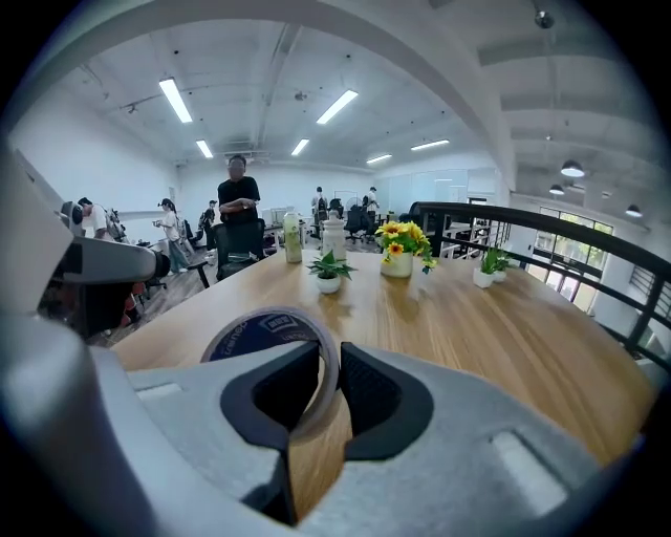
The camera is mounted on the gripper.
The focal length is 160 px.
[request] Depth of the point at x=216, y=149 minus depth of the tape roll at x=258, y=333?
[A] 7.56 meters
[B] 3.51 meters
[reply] [B]
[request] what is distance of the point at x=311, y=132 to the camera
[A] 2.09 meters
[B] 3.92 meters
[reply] [B]
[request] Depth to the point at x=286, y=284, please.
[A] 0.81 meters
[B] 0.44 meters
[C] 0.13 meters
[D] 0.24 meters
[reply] [B]
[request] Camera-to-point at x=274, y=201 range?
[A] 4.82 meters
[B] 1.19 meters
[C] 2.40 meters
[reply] [A]
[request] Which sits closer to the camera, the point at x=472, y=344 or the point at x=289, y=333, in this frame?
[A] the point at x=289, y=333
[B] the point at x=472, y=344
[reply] [A]
